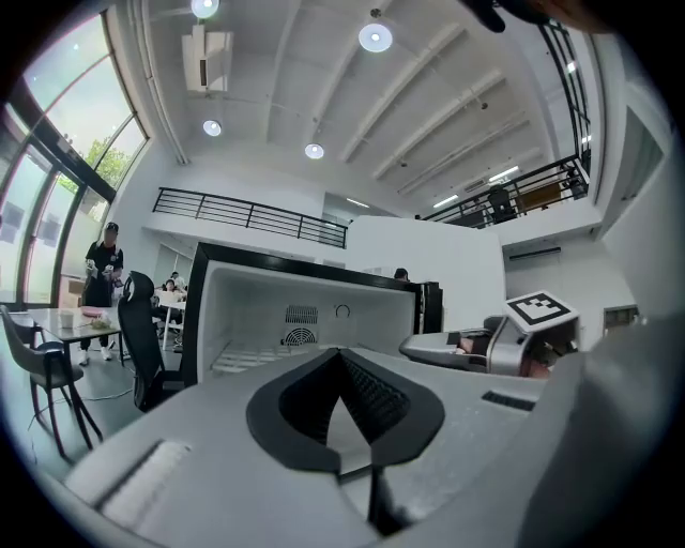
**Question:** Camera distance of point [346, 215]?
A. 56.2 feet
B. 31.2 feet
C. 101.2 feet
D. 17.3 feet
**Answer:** D

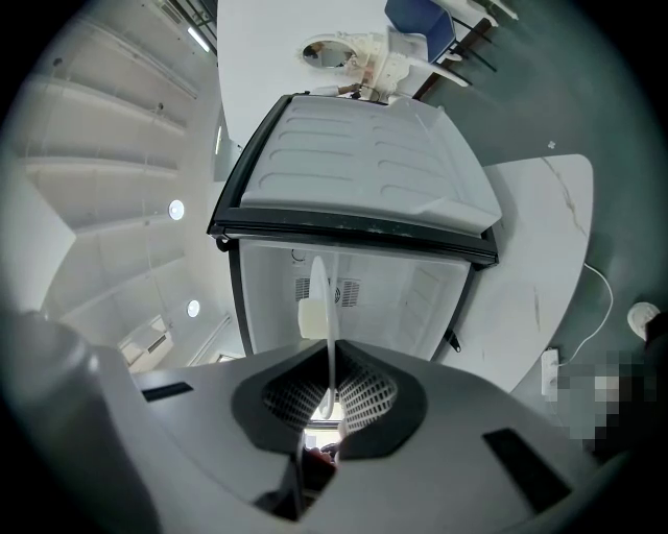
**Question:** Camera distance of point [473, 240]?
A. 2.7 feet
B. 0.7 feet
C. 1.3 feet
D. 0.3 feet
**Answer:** B

